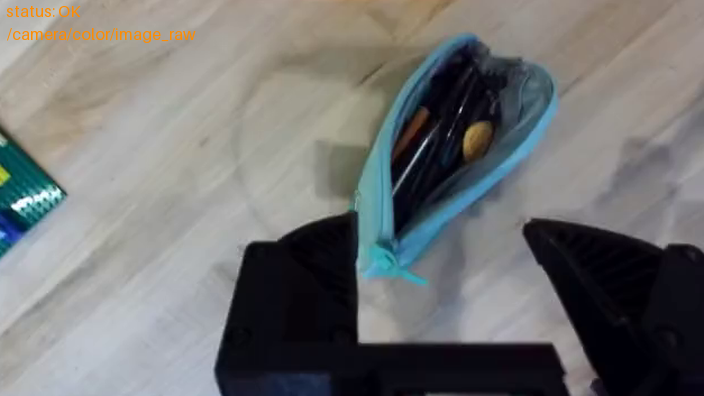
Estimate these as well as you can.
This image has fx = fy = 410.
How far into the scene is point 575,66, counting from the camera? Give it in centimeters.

39.2

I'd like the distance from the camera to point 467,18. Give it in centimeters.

38.7

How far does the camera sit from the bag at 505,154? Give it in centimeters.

31.6

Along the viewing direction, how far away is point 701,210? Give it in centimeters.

40.9

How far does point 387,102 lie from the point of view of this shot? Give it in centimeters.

39.7

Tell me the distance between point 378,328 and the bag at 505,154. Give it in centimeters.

22.2

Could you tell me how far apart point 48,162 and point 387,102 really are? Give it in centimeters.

34.3

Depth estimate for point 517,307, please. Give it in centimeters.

42.3

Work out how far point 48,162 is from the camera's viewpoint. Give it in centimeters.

40.8

